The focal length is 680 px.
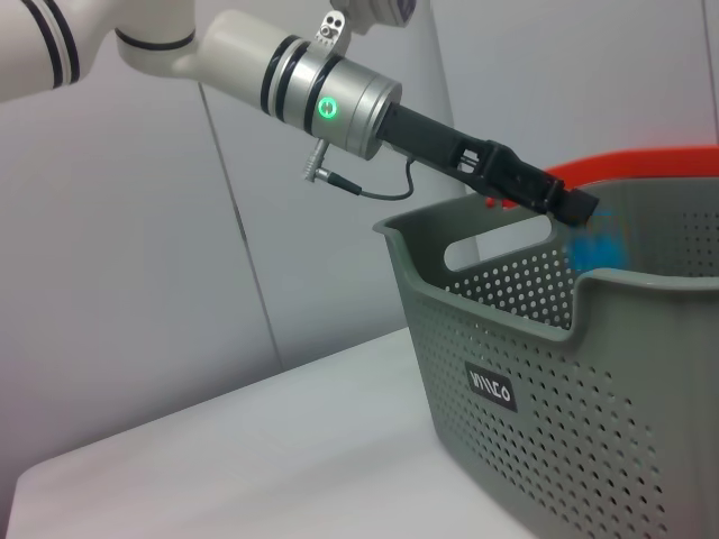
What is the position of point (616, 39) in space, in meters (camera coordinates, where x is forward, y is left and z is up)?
(0.604, -0.220, 0.204)

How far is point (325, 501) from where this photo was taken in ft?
1.816

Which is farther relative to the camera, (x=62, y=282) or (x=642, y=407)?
(x=62, y=282)

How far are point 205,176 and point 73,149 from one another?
14.6 centimetres

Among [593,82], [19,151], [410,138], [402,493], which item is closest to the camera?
[410,138]

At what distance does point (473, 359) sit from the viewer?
0.440 meters

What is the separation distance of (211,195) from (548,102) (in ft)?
1.334

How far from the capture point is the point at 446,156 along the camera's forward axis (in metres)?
0.466

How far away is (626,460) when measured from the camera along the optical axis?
0.329 metres

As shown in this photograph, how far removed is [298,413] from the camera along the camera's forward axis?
2.388 feet

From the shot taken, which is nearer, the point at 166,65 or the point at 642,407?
the point at 642,407

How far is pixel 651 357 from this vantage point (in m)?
0.291

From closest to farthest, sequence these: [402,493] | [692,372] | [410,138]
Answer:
[692,372], [410,138], [402,493]

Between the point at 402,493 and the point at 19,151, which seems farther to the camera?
the point at 19,151

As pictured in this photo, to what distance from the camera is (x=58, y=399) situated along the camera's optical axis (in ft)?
2.647

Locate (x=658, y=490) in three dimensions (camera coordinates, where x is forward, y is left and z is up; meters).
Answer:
(0.317, -0.135, -0.101)

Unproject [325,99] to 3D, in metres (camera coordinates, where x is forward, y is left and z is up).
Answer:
(0.465, 0.028, 0.118)

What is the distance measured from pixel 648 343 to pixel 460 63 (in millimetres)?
613

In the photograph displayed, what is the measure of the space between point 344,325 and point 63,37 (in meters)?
0.566

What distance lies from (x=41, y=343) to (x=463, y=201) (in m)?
0.520

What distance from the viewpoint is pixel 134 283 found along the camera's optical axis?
82.4 centimetres

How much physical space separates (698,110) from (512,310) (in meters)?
0.224

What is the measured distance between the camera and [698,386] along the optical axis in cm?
28.0
